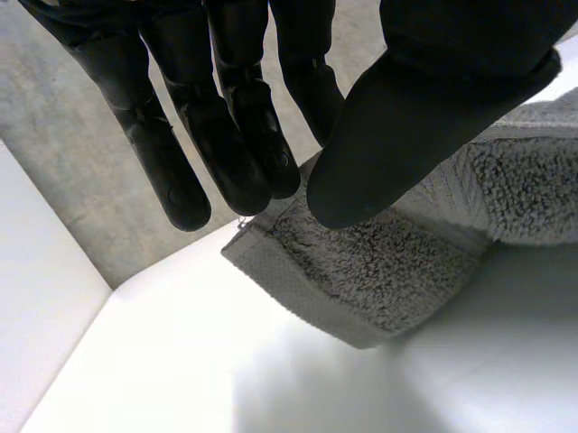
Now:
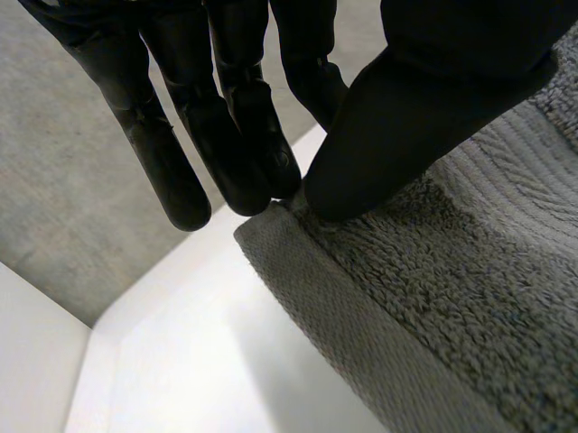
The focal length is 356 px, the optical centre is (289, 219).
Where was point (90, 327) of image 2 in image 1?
[113, 289]
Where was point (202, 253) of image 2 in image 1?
[216, 249]
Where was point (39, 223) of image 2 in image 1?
[95, 194]
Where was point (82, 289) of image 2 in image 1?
[114, 256]
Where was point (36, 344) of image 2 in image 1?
[67, 289]
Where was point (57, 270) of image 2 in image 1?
[99, 235]
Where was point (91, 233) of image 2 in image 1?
[133, 211]
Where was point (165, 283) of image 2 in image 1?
[180, 267]
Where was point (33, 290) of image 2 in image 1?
[77, 247]
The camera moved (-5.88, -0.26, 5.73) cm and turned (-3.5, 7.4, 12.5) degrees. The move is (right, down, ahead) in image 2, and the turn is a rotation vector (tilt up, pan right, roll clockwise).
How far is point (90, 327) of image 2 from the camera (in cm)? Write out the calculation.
Match in image 1: (113, 289)
Lens distortion: small
Corrected for the turn = (113, 289) rotated by (3.5, -7.4, -12.5) degrees = (74, 315)
Shift in x = 74 - 90 = -16 px
Pixels from centre = 74 - 289 = -215 px
Depth = (focal length * move right - pixels from centre * move ahead) / shift = (356 * (-5.88) - (-215) * 5.73) / (-16) = (-2093.28 - (-1231.95)) / (-16) = -861.33 / (-16) = 53.8 cm
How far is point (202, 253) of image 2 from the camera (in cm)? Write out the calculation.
Match in image 1: (216, 249)
Lens distortion: small
Corrected for the turn = (216, 249) rotated by (3.5, -7.4, -12.5) degrees = (174, 249)
Shift in x = 174 - 202 = -28 px
Pixels from centre = 174 - 289 = -115 px
Depth = (focal length * move right - pixels from centre * move ahead) / shift = (356 * (-5.88) - (-115) * 5.73) / (-28) = (-2093.28 - (-658.95)) / (-28) = -1434.33 / (-28) = 51.2 cm
